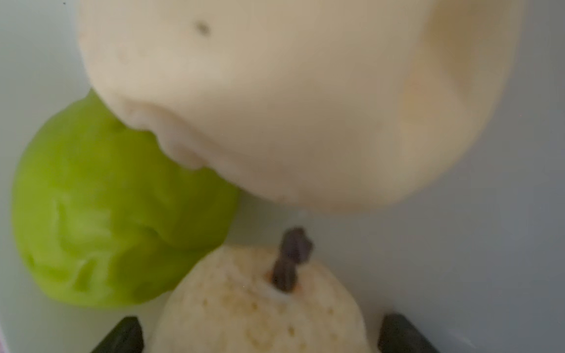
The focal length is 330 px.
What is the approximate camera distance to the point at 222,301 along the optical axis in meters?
0.072

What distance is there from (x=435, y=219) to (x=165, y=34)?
0.081 metres

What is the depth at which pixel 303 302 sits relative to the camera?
75 mm

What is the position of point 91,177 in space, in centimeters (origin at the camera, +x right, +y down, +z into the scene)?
(-5.0, 0.0, 8.1)

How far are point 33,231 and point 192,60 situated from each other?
0.247 feet

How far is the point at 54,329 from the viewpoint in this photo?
0.348 ft

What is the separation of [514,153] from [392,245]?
38 millimetres

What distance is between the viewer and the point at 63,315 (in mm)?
109

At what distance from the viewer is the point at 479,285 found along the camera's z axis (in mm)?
92

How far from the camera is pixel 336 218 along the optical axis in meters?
0.110

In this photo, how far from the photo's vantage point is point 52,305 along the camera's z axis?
0.109 m

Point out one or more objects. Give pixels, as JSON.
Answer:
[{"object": "larger cream pear", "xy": [289, 37]}]

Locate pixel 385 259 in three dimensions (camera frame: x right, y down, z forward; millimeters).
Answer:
(30, 23, 104)

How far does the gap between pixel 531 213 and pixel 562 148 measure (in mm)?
15

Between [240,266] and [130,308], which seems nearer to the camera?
[240,266]

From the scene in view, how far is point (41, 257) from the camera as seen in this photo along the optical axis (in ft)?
0.292

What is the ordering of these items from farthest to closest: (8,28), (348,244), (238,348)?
(8,28) > (348,244) > (238,348)

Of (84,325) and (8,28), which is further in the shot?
(8,28)
